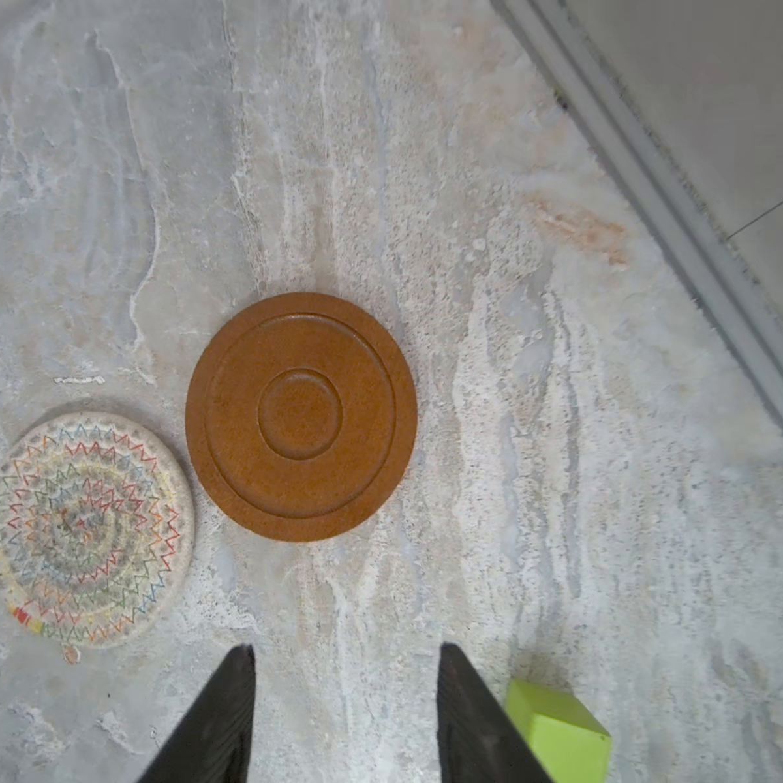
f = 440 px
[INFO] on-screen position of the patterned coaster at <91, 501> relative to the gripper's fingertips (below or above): Above
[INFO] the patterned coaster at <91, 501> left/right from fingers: Left by 12.3 centimeters
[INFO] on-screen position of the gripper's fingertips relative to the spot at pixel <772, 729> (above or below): Above
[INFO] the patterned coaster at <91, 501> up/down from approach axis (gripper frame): Down by 4.4 centimeters
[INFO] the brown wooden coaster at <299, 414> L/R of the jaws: Left
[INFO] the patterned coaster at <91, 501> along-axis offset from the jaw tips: 11.1 centimeters
